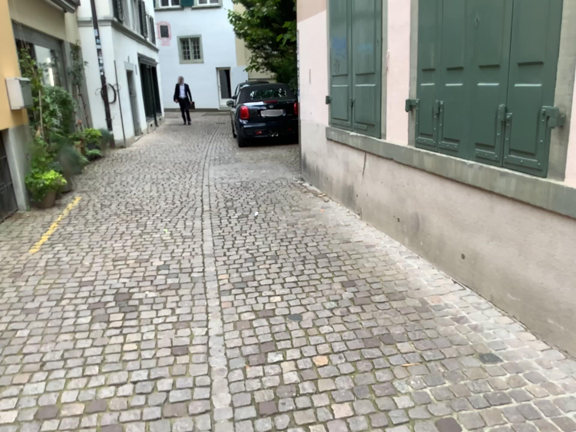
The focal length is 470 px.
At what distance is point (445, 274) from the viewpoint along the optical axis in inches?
135

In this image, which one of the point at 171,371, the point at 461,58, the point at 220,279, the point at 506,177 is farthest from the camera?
the point at 220,279

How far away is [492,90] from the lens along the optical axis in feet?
9.05

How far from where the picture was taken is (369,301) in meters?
3.14

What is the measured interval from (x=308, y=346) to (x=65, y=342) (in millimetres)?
1422

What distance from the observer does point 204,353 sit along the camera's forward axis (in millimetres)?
2641

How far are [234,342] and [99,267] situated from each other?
1709mm

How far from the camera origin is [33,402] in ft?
7.40

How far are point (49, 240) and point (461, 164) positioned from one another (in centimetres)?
387

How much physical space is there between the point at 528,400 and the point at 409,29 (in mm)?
2744

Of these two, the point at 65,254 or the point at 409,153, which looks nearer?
the point at 409,153

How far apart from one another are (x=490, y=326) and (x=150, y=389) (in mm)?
1909

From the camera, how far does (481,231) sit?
2998 millimetres

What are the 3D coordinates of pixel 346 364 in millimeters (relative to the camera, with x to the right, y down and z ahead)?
(332, 777, 2473)

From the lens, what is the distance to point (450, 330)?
2.72 metres

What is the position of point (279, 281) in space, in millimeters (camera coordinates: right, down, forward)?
(-31, 487, 3537)

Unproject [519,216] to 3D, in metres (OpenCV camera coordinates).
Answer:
(1.33, 0.00, 2.64)

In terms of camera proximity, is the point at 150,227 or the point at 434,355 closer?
the point at 434,355

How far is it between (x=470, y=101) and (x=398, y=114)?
102cm

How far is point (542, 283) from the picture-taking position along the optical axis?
2.52m

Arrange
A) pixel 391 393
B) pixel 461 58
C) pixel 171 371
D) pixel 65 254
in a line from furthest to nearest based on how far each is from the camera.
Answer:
pixel 65 254 → pixel 461 58 → pixel 171 371 → pixel 391 393

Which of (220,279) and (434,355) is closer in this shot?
(434,355)

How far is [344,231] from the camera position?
456 centimetres
